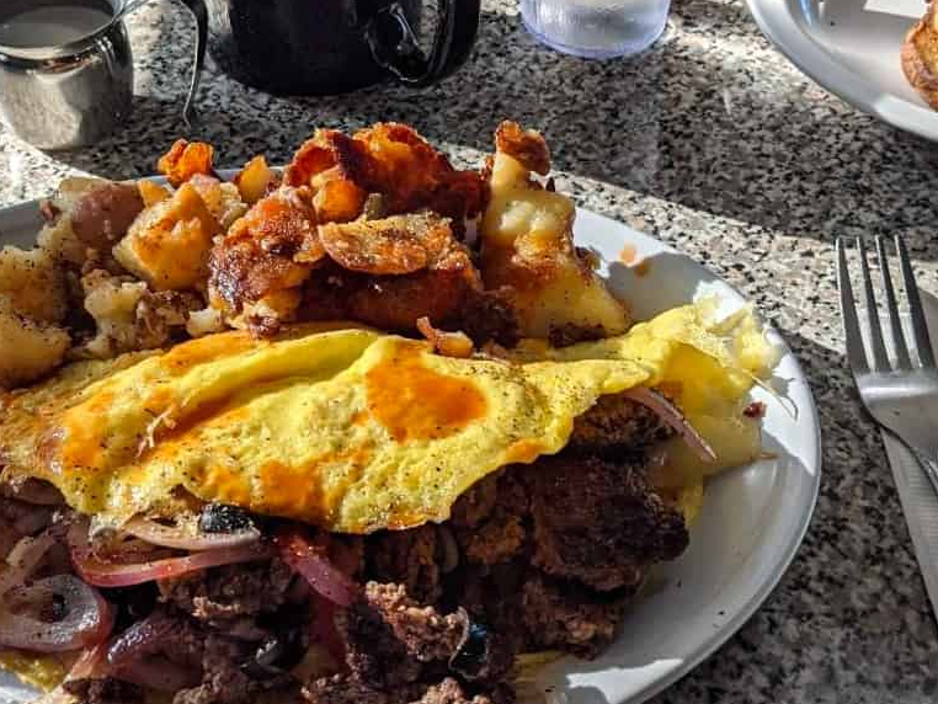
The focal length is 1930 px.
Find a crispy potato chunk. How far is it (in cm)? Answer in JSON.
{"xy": [539, 250], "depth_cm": 52.9}
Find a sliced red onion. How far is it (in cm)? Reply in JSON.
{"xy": [144, 561], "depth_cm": 46.0}
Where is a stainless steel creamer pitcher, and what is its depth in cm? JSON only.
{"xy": [62, 44], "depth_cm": 62.6}
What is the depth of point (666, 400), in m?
0.495
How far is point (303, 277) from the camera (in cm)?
51.1
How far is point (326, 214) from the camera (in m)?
0.527
